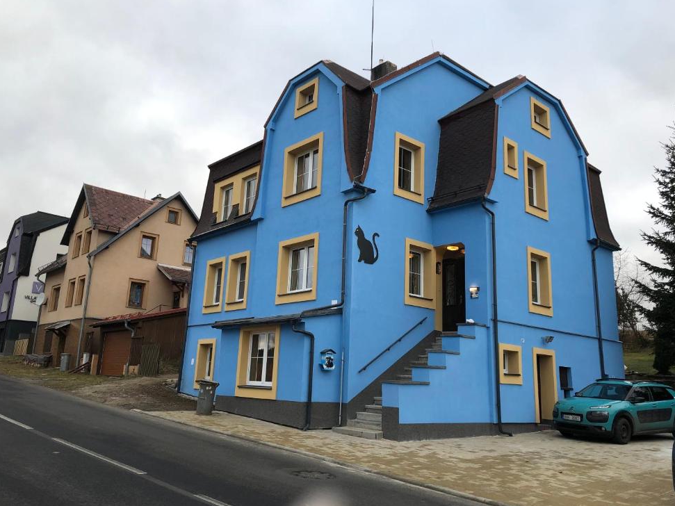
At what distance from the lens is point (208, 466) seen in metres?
8.47

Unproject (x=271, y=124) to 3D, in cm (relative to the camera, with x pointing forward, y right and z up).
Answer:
(1961, -233, 455)

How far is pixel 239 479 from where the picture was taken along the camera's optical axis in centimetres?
773

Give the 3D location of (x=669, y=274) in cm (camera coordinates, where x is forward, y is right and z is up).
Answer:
(2170, 1284, -82)

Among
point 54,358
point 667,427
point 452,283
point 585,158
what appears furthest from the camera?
point 54,358

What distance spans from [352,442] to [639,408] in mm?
7675

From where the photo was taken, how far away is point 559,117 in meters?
20.8

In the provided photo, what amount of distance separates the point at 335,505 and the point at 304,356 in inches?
316

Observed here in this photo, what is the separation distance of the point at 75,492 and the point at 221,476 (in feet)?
6.66

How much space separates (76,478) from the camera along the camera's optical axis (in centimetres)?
708

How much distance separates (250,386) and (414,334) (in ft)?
16.7

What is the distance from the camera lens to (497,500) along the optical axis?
7.76 meters

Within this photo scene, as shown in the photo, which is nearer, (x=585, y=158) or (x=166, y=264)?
(x=585, y=158)

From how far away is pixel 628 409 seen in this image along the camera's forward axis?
14125 millimetres

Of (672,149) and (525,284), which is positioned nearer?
(525,284)

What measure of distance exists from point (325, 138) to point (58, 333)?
78.2ft

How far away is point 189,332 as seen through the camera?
2195cm

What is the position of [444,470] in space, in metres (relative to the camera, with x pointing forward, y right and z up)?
(9.61, 1.84, -3.74)

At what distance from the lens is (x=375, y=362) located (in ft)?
50.0

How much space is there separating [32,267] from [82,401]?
30.9 metres

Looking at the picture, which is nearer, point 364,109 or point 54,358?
point 364,109

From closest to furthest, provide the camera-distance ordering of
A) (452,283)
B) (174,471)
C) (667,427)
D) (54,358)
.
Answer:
(174,471) → (667,427) → (452,283) → (54,358)

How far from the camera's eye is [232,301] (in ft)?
66.1
